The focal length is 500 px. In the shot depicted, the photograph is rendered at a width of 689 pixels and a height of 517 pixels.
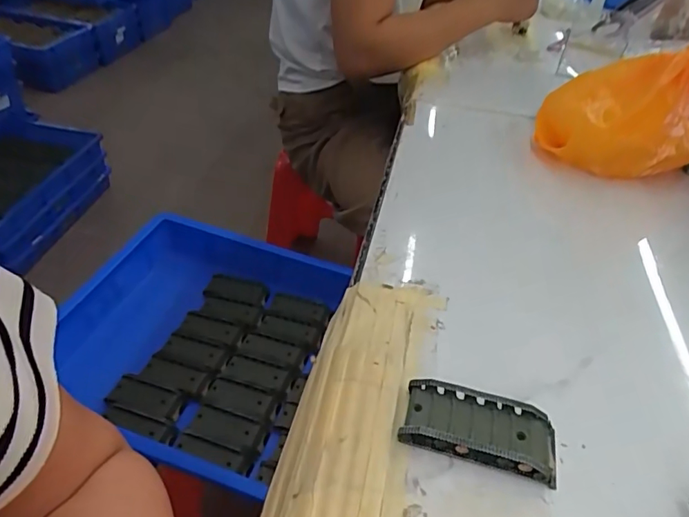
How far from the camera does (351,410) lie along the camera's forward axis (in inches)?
12.72

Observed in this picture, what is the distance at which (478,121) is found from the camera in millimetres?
645

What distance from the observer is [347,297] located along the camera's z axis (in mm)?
422

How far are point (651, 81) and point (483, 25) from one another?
1.245ft

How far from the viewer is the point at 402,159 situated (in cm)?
60.0

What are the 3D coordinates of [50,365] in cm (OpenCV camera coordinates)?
(-15.9, 5.8, 26.8)

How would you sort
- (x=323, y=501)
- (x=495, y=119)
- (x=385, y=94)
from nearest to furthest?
(x=323, y=501) < (x=495, y=119) < (x=385, y=94)

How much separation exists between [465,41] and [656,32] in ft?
1.392

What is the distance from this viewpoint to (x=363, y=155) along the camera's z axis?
3.085 ft

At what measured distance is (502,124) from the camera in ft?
2.129

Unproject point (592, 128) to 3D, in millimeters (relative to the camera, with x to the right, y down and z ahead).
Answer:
(279, -146, 571)

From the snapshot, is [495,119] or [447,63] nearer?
[495,119]

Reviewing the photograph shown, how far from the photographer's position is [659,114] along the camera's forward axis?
538 mm

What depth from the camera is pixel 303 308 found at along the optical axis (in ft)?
2.550

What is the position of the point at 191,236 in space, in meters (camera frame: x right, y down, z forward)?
(-0.249, -0.034, 0.811)

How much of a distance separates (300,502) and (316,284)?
1.731 feet

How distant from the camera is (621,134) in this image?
0.557 metres

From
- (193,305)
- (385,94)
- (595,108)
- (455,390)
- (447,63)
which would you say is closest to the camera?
(455,390)

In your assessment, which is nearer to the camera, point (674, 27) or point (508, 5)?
point (508, 5)

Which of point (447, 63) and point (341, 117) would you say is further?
point (341, 117)

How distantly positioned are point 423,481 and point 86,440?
0.208 m

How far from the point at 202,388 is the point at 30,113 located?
156.8 cm

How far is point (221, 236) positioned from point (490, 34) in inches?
22.84
